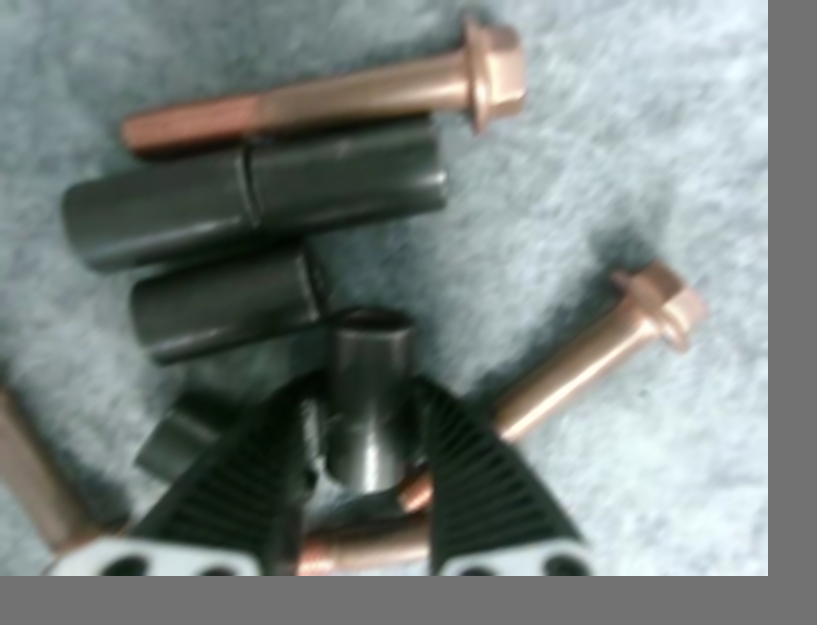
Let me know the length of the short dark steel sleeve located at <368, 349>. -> Roughly 3.5 centimeters.
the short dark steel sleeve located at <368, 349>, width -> I'd say 1.6 centimeters.
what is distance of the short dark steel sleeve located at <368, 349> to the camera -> 9.8 centimeters.
